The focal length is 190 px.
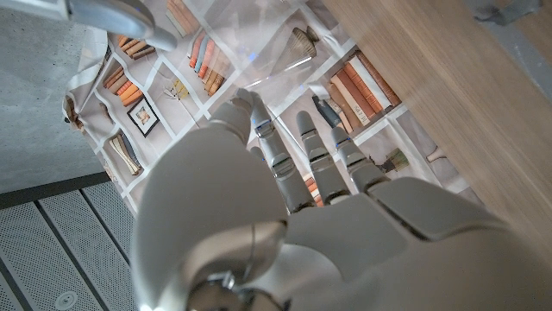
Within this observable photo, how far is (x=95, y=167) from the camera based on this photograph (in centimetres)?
133.3

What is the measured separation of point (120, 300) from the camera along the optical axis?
42.94 inches

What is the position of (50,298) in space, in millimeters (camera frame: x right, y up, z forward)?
(-1046, -600, 910)

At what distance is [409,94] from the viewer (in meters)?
0.35

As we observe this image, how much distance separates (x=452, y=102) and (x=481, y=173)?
14.7 cm

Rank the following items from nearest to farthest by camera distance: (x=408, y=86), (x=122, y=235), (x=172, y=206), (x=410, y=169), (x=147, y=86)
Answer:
(x=172, y=206)
(x=408, y=86)
(x=410, y=169)
(x=147, y=86)
(x=122, y=235)

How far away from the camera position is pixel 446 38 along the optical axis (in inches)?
7.82

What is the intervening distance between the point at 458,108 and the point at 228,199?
0.34 meters

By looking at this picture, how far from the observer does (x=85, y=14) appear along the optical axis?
0.468 ft

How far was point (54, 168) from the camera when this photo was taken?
1092 mm

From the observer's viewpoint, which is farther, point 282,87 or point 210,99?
point 210,99

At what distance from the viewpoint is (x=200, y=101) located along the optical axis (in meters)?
0.57

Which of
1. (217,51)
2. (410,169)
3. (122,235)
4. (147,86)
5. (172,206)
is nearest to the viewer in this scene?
(172,206)

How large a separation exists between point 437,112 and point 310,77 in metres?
0.26

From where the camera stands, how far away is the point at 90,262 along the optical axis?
109.2cm

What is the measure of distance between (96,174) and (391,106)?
5.985ft

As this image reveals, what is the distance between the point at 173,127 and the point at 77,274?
1.06m

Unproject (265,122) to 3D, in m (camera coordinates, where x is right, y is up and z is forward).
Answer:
(-0.005, 0.025, 0.139)

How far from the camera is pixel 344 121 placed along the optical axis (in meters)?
0.45

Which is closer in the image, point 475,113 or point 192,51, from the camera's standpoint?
point 475,113

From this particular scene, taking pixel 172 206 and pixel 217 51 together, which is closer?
pixel 172 206

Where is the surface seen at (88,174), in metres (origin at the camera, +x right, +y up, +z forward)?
(-1.285, -0.093, 1.347)

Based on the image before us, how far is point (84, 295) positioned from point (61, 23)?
45.26 inches
